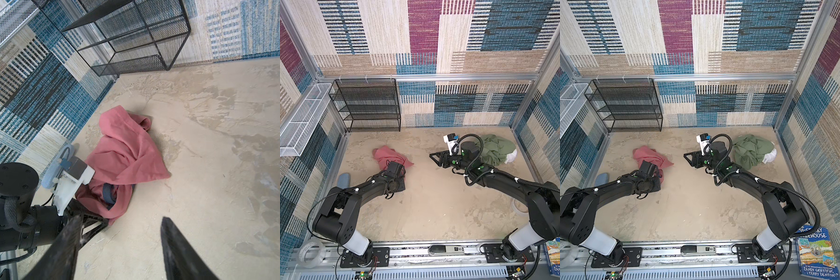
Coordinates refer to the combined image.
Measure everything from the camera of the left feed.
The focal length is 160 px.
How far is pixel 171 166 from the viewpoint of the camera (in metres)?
0.333

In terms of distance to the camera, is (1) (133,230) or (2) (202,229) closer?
(2) (202,229)

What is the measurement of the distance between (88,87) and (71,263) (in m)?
0.701

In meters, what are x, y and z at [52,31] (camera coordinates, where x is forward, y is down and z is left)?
(0.538, -0.373, 0.324)

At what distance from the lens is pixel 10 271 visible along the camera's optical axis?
1.291 ft

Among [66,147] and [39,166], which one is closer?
[66,147]

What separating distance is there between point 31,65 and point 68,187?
1.595 ft

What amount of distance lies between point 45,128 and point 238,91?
2.075 feet

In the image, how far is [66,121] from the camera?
649mm

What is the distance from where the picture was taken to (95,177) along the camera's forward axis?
0.310 meters

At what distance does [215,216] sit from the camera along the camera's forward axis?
0.255 meters

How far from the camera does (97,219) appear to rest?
30.1 cm

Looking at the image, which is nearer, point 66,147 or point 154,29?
point 154,29

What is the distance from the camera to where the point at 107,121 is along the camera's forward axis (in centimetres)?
35.2

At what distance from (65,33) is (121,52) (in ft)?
0.747

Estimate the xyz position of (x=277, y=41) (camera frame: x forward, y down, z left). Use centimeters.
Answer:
(35.7, -18.8, -27.7)

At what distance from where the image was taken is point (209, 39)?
1.377 feet
